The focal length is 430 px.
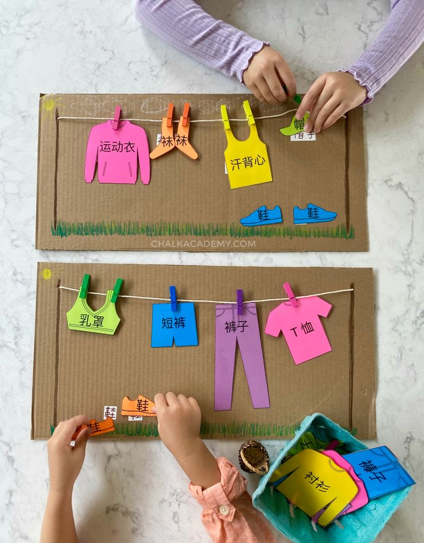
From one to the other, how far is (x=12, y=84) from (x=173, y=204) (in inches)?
15.3

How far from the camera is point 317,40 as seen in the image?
0.82 m

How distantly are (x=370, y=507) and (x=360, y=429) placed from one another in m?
0.13

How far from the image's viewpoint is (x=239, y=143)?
2.64 ft

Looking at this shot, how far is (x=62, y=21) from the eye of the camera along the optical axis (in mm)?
834

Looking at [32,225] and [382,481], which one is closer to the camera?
[382,481]

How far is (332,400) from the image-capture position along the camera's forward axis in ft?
2.57

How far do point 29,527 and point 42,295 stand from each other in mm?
412

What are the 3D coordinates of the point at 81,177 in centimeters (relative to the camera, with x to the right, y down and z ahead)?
(-24, -17, 80)

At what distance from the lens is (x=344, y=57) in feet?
2.69

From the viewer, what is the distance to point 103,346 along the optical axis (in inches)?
31.1

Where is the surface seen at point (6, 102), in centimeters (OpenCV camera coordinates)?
(-39, -32, 83)

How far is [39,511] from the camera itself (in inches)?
30.7

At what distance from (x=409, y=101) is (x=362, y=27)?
16 centimetres

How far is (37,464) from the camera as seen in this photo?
789 mm

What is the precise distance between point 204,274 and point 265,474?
0.36 m

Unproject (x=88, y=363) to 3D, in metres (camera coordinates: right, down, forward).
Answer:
(-0.22, 0.17, 0.79)

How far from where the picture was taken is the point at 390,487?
678 mm

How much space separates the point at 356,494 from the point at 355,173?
552mm
